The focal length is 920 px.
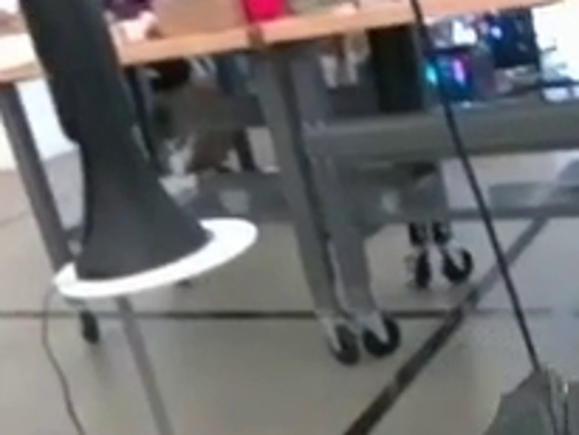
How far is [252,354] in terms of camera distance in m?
2.924

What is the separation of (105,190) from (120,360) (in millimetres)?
1423

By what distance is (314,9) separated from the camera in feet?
8.224

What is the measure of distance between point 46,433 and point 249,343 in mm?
665

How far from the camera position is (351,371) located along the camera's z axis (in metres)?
2.607

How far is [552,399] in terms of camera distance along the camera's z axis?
97 millimetres

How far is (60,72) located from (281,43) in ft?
2.811

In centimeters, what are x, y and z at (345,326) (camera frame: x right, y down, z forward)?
(17.0, 32.0, 269.2)

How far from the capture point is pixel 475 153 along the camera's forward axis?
2.264 metres

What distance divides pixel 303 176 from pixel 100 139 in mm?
881

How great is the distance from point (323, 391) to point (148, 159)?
0.979 meters

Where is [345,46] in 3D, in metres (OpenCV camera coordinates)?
(0.174, -0.496, 2.730)

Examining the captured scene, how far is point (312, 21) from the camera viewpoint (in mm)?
2368

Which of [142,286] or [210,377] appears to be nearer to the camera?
[142,286]

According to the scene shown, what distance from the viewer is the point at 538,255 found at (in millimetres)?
3074

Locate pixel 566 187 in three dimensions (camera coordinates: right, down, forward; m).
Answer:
(0.746, -0.083, 2.400)

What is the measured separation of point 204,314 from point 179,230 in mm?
1558

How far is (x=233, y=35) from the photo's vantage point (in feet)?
8.098

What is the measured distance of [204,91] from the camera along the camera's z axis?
3581 mm
